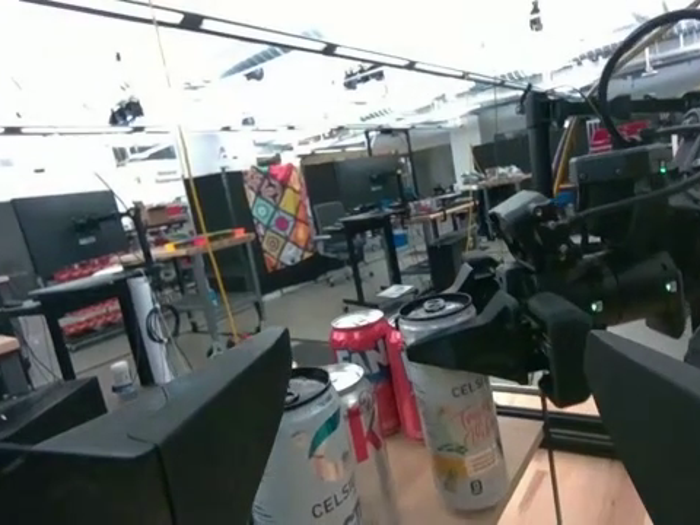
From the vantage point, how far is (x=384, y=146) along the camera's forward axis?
5.26 m

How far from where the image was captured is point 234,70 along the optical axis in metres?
5.09

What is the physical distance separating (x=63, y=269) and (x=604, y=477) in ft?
10.04

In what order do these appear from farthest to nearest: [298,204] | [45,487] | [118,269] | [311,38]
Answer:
1. [298,204]
2. [311,38]
3. [118,269]
4. [45,487]

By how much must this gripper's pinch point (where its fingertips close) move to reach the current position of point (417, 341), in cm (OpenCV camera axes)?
(2.5, 3.4, 20.9)

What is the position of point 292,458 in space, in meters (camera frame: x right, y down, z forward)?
(-0.027, 0.093, 0.226)

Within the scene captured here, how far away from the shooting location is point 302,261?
5.68 meters

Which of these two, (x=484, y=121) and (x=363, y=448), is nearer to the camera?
(x=363, y=448)

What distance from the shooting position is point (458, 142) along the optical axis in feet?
17.09

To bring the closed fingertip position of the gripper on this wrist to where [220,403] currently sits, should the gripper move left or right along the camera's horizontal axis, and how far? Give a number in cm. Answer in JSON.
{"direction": "left", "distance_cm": 4.1}

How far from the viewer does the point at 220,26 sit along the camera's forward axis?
10.207 feet

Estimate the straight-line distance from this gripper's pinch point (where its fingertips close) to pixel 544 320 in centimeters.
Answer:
17.6

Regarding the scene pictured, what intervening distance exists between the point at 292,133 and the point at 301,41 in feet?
5.79

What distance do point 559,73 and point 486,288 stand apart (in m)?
5.44

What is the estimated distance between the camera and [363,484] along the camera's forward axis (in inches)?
12.79

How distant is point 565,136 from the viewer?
1.04m

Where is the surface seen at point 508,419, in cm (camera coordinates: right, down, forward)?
(16.1, 15.9, 46.4)

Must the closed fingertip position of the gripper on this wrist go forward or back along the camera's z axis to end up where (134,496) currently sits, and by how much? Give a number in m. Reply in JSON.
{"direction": "back", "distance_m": 0.052}

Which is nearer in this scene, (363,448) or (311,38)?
(363,448)

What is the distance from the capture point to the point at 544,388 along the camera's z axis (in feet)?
0.92

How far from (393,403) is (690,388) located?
416 mm

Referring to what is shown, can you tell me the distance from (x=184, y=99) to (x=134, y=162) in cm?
87.3

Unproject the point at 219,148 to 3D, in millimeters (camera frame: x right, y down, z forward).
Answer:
(-1398, -1242, 5283)

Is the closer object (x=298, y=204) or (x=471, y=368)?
(x=471, y=368)

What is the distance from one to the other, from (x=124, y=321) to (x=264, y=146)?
2.74m

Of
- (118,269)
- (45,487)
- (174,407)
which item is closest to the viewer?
(45,487)

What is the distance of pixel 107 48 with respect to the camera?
15.912 ft
